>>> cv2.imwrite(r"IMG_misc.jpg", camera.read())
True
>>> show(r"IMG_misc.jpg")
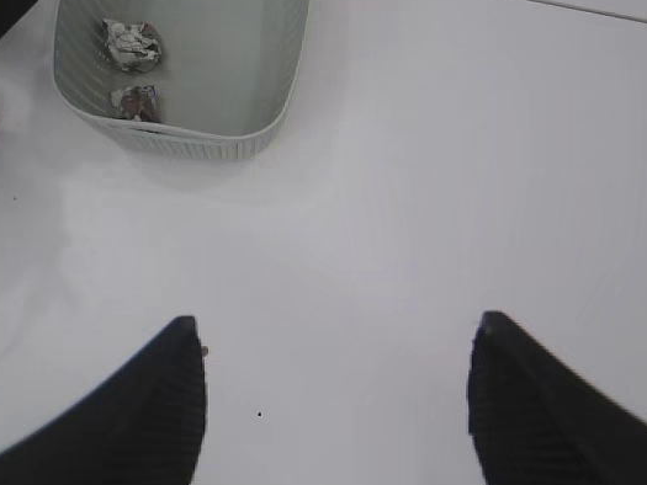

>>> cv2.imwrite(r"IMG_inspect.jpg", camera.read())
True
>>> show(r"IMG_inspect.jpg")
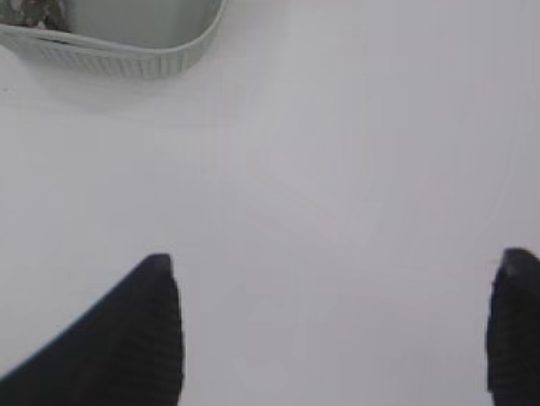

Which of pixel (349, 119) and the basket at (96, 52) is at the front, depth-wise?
the basket at (96, 52)
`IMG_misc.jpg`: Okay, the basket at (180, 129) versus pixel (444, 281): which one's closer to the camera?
the basket at (180, 129)
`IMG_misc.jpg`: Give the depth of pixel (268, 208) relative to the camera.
46.4 centimetres
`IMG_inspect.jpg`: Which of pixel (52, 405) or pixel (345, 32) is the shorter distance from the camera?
pixel (52, 405)
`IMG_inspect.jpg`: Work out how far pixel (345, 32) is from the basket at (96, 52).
18.2 centimetres
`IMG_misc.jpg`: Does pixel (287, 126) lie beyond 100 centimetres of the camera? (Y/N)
N
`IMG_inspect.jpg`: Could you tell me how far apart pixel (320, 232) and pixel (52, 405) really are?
38.6 centimetres
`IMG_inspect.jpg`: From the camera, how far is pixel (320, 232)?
46.2 centimetres
